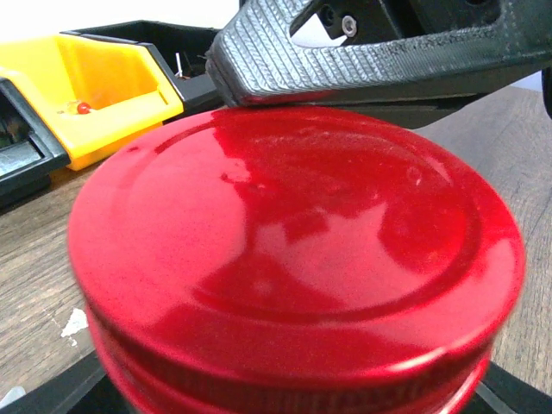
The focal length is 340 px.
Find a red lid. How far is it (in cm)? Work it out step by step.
Pixel: (269, 254)
Edge pixels: (70, 258), (523, 261)
Apparent size = √((523 − 70)² + (261 − 258)²) = 453 px
Real size ≈ 6.4 cm
Depth = focal length × real size / apparent size = 340 × 6.4 / 453 = 4.8 cm
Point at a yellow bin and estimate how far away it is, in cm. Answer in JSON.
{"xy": [60, 71], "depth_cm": 39.2}
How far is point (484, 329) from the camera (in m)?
0.042
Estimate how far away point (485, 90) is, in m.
0.091
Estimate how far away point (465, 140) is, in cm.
31.4
